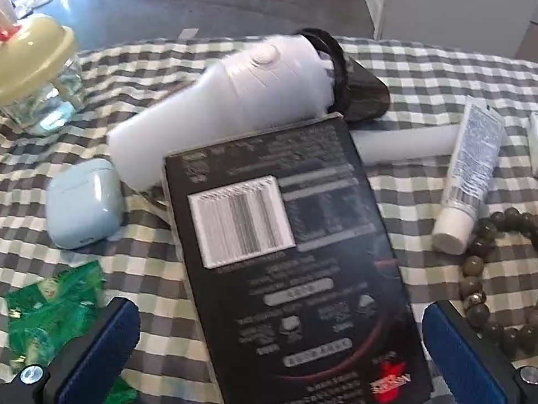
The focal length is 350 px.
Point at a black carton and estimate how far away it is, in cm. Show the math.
Position in the image: (293, 268)
Edge pixels: (196, 311), (393, 253)
Size in pixels = √((393 − 196)² + (311 − 253)²) = 205 px
Physical size ≈ 7.4 cm
Distance = focal length × physical size ÷ size in pixels = 350 × 7.4 ÷ 205 = 12.6 cm
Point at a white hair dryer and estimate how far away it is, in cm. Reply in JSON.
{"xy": [232, 100], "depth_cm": 13.0}
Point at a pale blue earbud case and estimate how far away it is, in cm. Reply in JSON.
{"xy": [84, 204], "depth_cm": 16.1}
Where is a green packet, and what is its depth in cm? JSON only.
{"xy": [52, 314], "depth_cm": 13.8}
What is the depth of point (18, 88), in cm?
17.2
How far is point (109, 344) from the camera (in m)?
0.084
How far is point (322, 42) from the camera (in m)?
0.179
